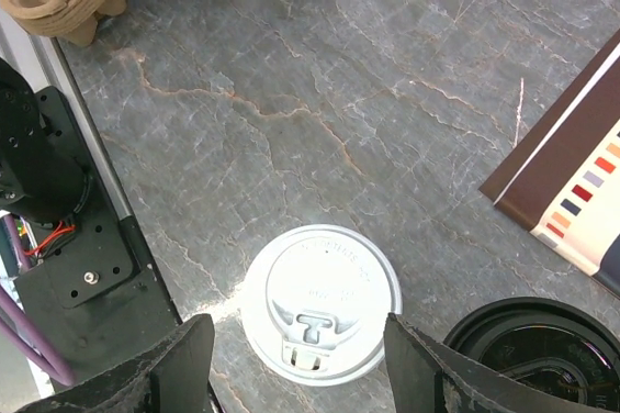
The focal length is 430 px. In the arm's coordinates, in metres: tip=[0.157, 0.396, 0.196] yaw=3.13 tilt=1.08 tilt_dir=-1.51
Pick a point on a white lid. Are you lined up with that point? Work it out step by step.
White lid: at (322, 290)
Spot straight below the gripper: (319, 334)
Gap right in the picture ≈ 0.002 m
Gap up in the picture ≈ 0.023 m
Picture right, in the arm's axes = (cos(yaw), sin(yaw)) = (cos(3.13), sin(3.13)) = (-1.000, 0.012)
Picture up, in the arm's axes = (-sin(yaw), cos(yaw)) = (-0.012, -1.000)
Move = gap right × picture right + gap up × picture up = 0.002 × (-1.000, 0.012) + 0.023 × (-0.012, -1.000) = (-0.002, -0.023) m
Goal = tip + move = (0.157, 0.396) + (-0.002, -0.023) = (0.155, 0.373) m
Distance to move = √((-0.002)² + (-0.023)²) = 0.023 m
Lined up (within 0.02 m)? 0.023 ≥ 0.02, so no
